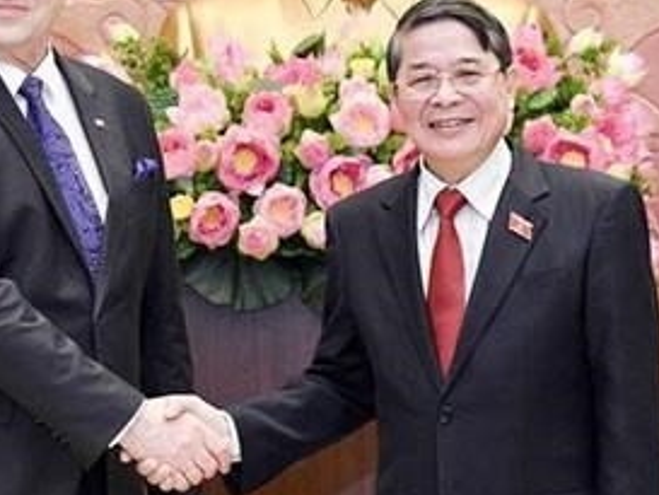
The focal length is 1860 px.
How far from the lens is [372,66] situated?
10.0 ft

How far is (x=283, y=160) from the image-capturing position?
2972mm

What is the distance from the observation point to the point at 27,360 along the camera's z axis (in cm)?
224

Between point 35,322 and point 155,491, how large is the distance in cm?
47

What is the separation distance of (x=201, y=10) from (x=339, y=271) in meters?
1.40

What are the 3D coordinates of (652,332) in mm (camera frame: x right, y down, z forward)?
(411, 107, 2382)

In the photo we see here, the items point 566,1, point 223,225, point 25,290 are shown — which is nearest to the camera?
point 25,290

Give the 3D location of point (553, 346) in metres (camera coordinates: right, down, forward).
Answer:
(0.28, 0.13, 2.37)

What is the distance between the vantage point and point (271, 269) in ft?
9.84

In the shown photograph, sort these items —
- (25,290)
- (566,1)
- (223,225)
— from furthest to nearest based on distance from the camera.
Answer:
1. (566,1)
2. (223,225)
3. (25,290)

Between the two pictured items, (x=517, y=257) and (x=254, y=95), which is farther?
(x=254, y=95)

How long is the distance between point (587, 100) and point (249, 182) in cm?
57

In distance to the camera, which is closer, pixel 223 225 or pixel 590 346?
pixel 590 346

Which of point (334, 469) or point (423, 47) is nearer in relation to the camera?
point (423, 47)

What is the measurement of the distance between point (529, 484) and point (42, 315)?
65 centimetres

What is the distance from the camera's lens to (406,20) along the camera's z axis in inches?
97.3

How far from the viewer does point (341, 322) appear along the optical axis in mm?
2591

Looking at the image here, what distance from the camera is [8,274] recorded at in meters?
2.34

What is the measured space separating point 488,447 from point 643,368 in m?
0.22

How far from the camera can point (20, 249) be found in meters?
2.34

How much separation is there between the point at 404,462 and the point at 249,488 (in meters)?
0.32

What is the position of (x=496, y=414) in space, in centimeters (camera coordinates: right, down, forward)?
(21, 21, 235)

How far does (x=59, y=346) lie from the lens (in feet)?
7.45
